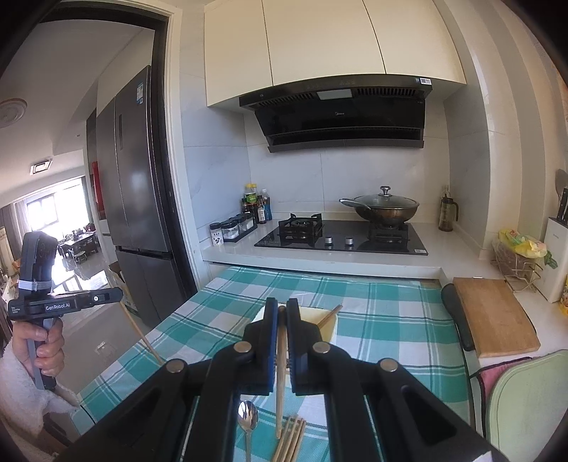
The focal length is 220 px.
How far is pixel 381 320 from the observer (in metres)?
0.523

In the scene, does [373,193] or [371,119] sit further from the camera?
[373,193]

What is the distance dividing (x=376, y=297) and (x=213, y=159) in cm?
97.7

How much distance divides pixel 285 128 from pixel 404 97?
0.643 meters

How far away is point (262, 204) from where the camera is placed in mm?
1310

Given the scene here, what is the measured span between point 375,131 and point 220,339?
3.653ft

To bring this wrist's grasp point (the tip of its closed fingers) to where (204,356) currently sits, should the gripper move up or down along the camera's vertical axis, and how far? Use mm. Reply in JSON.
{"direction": "down", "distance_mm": 240}

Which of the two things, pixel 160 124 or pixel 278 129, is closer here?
pixel 160 124

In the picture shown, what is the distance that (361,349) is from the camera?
17.47 inches

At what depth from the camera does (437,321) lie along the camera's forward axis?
0.458 meters

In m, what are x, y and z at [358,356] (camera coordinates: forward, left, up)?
(0.427, -0.177, -0.250)

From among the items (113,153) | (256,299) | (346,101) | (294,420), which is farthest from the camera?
(113,153)

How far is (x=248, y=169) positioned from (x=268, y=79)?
651 mm

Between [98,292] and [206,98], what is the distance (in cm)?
109.6

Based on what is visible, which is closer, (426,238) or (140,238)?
(426,238)

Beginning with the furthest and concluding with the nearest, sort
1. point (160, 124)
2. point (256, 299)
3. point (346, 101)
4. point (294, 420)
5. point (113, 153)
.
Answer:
point (113, 153), point (346, 101), point (160, 124), point (256, 299), point (294, 420)

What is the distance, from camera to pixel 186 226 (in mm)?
906

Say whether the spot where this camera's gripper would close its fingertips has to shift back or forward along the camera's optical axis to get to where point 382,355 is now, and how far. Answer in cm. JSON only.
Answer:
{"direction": "forward", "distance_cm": 28.4}

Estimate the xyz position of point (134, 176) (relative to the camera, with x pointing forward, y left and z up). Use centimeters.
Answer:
(95.3, 79.7, 38.1)

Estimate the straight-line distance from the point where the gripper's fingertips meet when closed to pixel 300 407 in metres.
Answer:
0.336

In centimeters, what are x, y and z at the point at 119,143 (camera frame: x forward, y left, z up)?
(93.6, 96.8, 61.3)

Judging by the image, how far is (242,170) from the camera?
128.5 cm

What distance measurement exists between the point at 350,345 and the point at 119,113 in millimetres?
1592

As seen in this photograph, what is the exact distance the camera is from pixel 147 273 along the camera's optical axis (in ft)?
3.976

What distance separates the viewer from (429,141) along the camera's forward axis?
898 mm

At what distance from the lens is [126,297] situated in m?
1.686

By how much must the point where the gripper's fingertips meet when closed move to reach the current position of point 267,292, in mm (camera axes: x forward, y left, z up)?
(600, 43, -120)
